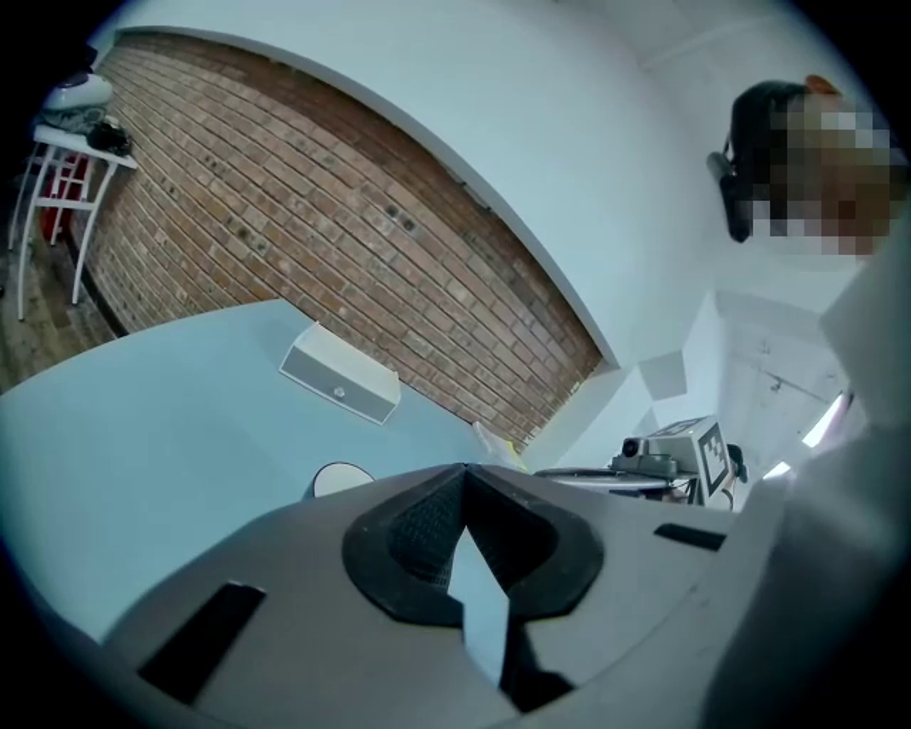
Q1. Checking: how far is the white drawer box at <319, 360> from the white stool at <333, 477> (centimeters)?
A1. 26.1 centimeters.

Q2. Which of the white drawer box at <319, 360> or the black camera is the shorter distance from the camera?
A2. The black camera.

